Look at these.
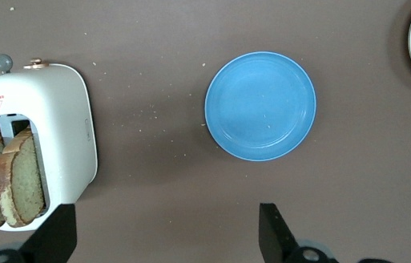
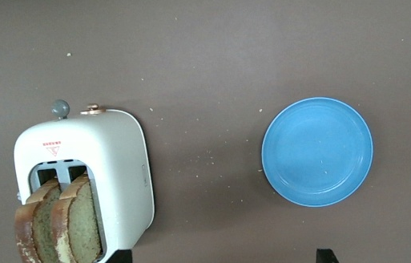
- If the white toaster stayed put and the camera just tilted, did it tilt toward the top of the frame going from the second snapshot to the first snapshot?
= no
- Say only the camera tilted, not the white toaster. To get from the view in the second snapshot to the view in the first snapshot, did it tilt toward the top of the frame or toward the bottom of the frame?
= toward the bottom of the frame
